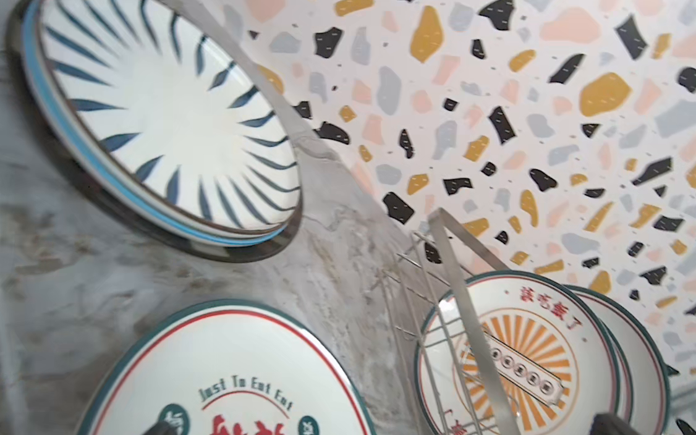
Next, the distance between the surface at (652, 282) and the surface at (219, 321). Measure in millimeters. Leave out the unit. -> 741
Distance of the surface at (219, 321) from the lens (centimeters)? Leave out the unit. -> 25.7
